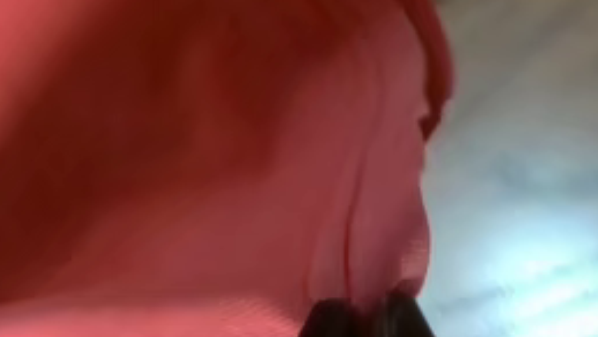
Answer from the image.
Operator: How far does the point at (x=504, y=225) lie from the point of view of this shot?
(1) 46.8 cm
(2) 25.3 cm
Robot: 2
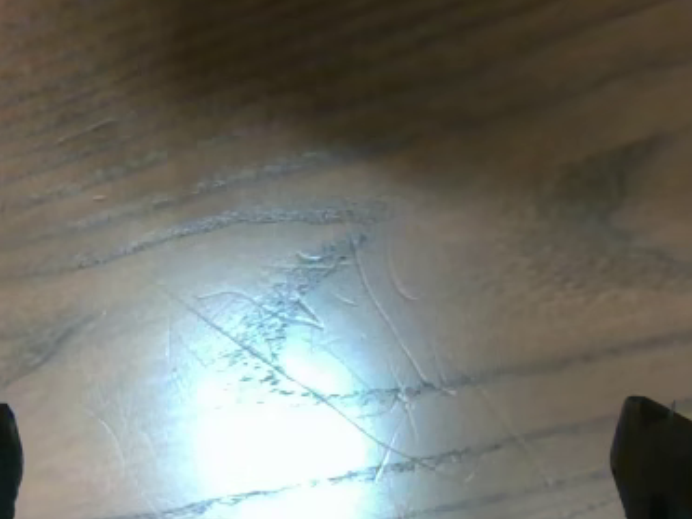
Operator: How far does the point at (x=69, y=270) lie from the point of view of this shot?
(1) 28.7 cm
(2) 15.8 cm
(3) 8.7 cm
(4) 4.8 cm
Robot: 2
